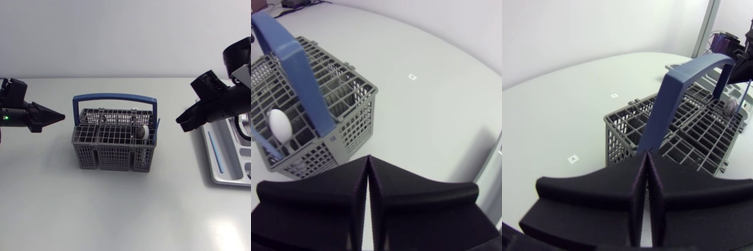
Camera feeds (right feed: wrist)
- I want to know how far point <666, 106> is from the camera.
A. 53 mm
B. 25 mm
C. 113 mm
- C
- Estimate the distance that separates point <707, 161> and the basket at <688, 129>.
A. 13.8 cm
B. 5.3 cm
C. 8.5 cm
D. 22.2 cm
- B
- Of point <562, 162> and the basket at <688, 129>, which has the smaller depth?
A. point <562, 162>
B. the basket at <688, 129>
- B
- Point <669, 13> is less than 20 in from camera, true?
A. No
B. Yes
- A
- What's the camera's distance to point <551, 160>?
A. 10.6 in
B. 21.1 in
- A
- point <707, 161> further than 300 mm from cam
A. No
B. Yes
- A
